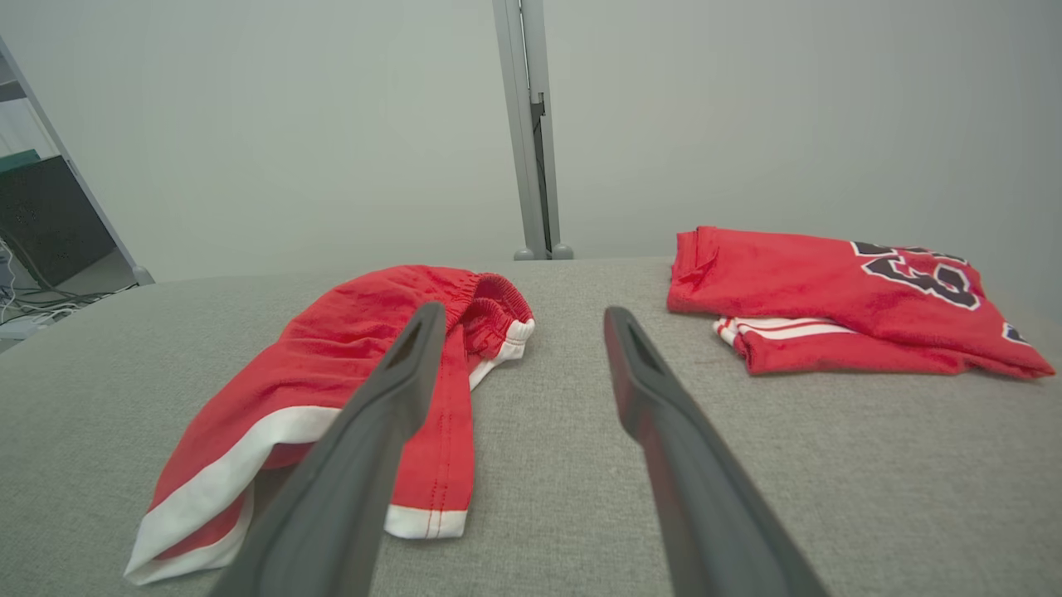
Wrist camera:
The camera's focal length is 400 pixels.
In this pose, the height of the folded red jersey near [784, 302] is 30 mm.
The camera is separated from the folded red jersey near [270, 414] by 182 mm.
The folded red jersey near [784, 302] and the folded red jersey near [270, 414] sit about 321 mm from each other.
